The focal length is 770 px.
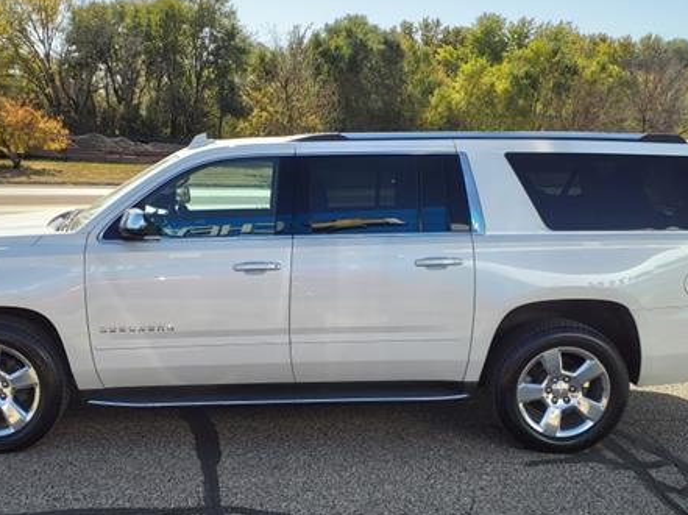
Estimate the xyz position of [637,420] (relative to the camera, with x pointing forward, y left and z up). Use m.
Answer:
(5.23, -1.97, -1.10)

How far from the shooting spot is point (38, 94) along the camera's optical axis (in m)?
53.0

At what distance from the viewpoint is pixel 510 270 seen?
14.7 ft

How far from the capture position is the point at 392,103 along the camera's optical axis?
5112 centimetres

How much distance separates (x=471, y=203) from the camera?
4555 millimetres

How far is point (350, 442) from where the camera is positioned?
466cm

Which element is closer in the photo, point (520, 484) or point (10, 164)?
point (520, 484)

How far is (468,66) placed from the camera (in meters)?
53.2

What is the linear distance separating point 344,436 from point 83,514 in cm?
170

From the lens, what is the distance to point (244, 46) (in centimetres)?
5344

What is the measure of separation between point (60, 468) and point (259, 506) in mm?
1219

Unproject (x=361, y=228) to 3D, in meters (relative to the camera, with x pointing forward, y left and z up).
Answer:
(4.46, -0.10, 0.17)

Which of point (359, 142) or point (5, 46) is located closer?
point (359, 142)

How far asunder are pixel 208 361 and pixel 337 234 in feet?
3.43

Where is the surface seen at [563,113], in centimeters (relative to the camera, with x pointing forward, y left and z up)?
(4312, -1207, 792)

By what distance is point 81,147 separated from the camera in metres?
42.8

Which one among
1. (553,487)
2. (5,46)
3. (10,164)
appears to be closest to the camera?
(553,487)

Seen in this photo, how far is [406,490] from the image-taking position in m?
4.00

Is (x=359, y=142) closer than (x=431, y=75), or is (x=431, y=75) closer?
(x=359, y=142)

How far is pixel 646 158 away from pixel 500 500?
90.0 inches

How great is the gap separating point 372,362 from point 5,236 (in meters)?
2.28

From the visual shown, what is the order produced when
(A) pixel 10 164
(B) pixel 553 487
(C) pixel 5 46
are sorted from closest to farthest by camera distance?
(B) pixel 553 487 < (A) pixel 10 164 < (C) pixel 5 46

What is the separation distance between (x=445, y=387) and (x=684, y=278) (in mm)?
1540
